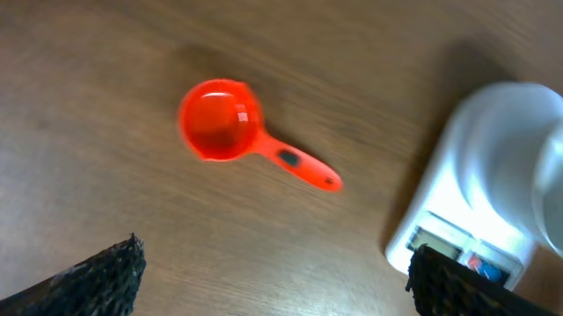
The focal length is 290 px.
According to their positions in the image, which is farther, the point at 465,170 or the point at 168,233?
the point at 465,170

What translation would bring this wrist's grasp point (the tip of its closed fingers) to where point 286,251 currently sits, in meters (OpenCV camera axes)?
(0.005, 0.049, 0.159)

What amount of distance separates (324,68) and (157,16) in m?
0.141

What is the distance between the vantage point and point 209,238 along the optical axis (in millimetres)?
236

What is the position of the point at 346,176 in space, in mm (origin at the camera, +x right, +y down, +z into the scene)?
(59, 17, 265)

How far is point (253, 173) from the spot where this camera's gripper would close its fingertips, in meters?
0.150

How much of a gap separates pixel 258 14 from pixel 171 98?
0.099 meters

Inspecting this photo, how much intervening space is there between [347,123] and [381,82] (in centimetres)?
5.3

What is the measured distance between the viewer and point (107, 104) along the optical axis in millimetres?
210

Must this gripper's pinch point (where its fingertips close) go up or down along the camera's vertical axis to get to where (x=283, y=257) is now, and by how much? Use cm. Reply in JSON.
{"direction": "down", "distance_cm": 5.5}

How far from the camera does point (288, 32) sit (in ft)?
0.797

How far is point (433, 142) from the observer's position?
0.949ft

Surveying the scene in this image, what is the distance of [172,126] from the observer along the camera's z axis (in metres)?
0.223

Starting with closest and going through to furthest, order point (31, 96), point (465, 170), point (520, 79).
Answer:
1. point (31, 96)
2. point (465, 170)
3. point (520, 79)

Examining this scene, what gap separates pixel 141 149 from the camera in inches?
8.59

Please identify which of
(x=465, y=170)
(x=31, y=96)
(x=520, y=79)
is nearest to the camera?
(x=31, y=96)

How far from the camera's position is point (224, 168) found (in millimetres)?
236

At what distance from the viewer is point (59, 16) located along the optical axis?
199 millimetres

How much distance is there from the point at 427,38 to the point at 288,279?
26.8 centimetres

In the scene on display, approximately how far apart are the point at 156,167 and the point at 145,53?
8.7cm

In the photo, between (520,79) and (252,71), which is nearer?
(252,71)

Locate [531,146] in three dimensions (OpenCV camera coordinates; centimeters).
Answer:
(20.0, -1.0, 22.6)

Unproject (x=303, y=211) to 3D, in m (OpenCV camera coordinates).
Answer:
(0.019, 0.048, 0.256)

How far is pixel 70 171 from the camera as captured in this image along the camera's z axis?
20.6 cm

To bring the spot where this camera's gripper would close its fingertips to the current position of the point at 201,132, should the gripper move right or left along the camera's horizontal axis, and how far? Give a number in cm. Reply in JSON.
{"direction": "left", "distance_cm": 6.2}

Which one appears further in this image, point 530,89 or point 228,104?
point 530,89

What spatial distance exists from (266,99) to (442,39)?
7.62 inches
